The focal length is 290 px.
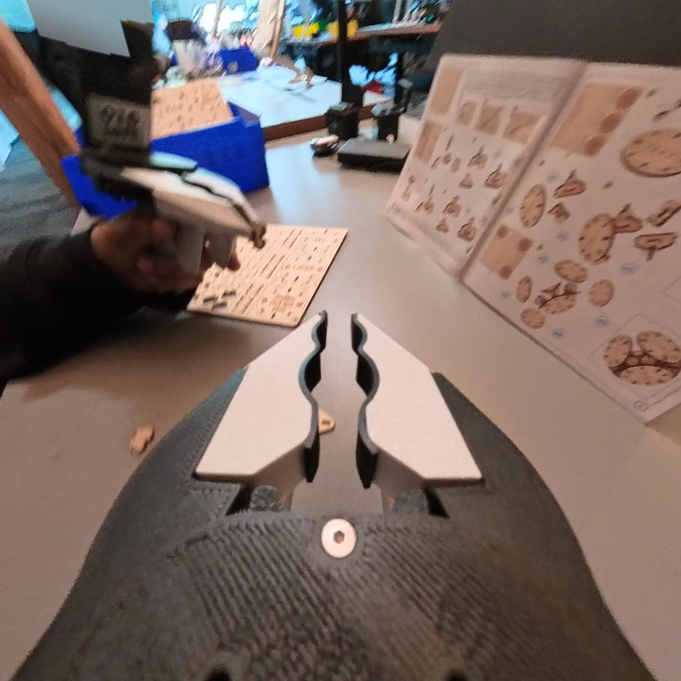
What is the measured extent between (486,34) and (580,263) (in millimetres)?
248

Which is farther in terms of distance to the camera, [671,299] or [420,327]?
[420,327]

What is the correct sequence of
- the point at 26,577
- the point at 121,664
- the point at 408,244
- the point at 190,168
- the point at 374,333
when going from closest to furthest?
the point at 121,664 → the point at 374,333 → the point at 26,577 → the point at 190,168 → the point at 408,244

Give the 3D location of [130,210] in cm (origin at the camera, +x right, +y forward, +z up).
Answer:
(-16.2, 22.0, 10.0)

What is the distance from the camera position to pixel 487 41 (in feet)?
0.899

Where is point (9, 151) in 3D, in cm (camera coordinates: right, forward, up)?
(-448.5, 387.4, 256.1)

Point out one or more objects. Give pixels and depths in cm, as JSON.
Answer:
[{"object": "pale wood sheet", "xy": [280, 272], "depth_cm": 33.6}]

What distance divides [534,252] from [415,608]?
268mm

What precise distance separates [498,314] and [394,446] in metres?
0.244

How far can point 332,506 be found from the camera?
0.175 meters

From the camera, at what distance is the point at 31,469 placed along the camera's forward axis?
0.685 feet

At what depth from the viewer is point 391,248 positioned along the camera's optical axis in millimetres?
354

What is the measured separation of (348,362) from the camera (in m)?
0.246

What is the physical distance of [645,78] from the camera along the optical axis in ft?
0.565

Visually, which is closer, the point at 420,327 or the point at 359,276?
the point at 420,327

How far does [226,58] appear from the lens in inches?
60.84

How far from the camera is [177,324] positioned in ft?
0.978

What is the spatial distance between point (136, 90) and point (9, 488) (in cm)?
29.8
